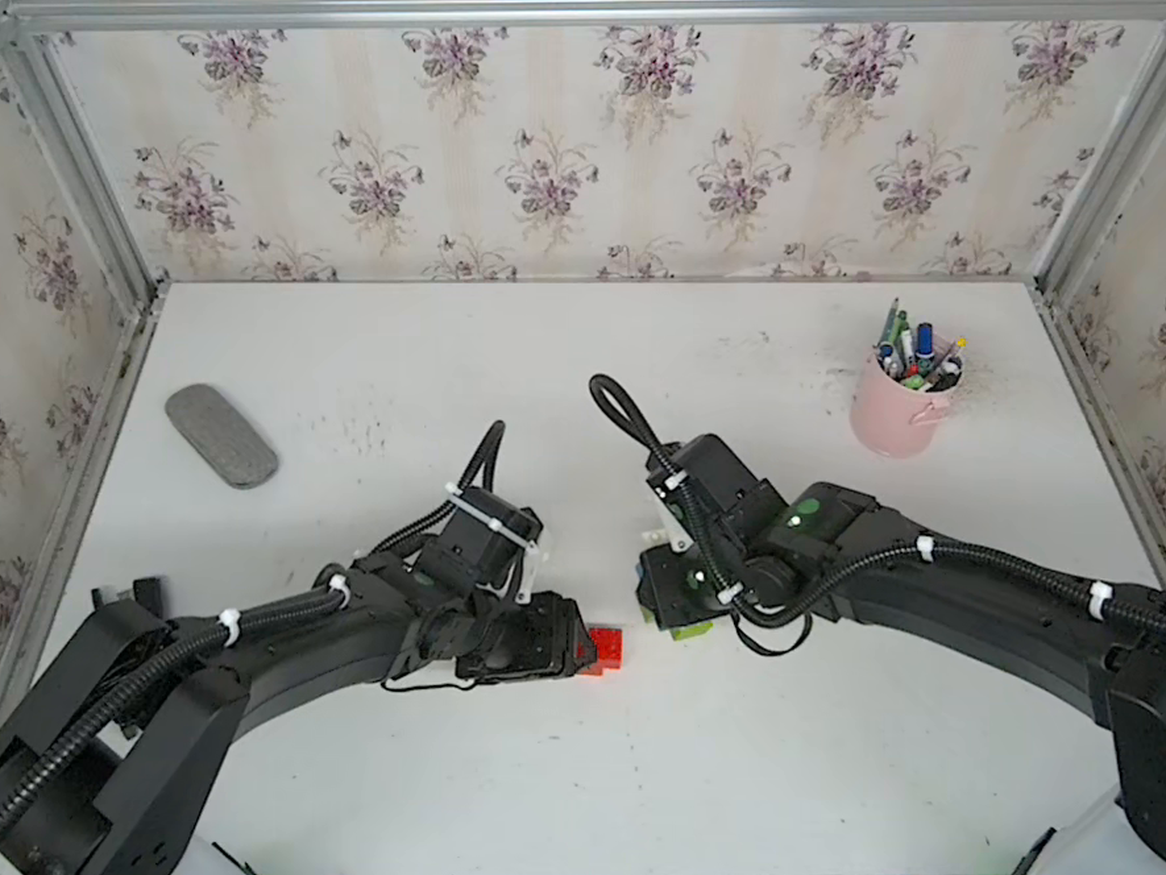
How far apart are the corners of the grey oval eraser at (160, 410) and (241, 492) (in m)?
0.146
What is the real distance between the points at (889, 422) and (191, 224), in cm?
85.0
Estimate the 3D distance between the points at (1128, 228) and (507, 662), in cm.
89.4
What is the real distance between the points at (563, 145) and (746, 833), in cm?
74.2
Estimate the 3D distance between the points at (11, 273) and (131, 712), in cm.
72.4
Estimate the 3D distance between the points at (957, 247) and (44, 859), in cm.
115.6
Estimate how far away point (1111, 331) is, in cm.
117.2
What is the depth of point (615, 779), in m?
0.835
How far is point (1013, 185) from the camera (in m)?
1.167
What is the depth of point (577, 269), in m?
1.251
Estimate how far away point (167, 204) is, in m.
1.158
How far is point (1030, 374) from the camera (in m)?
1.139
